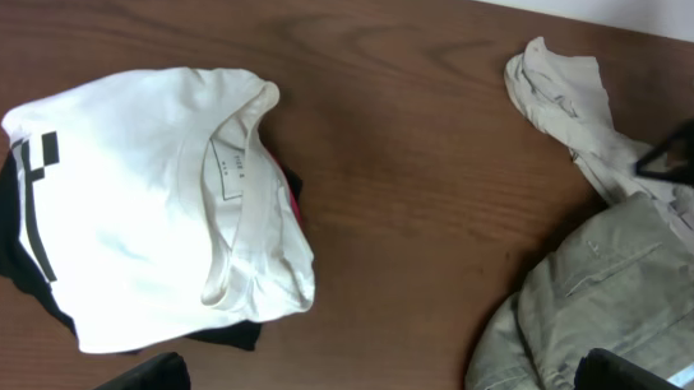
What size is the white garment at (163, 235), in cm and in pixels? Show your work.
Real size: about 20.3 cm
Edge pixels: (129, 71), (184, 334)
Size in pixels = sqrt((184 - 129)^2 + (334 - 71)^2) = 269 px
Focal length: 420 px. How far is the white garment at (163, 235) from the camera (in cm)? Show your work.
Distance from the camera = focal length * real size / size in pixels = 420 * 20.3 / 269 = 31.7 cm
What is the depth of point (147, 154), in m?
0.282
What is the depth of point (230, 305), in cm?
31.5
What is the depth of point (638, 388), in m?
0.074
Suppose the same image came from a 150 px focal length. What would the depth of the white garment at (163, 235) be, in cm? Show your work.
Distance from the camera = focal length * real size / size in pixels = 150 * 20.3 / 269 = 11.3 cm
